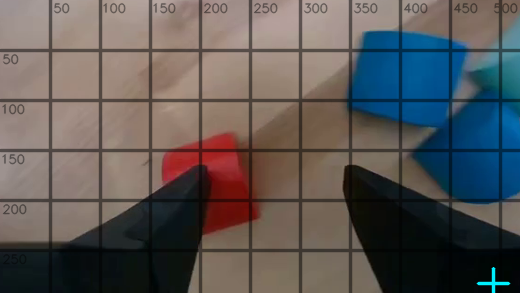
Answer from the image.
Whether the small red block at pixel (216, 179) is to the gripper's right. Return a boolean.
False
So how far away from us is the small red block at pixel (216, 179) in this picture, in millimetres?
108
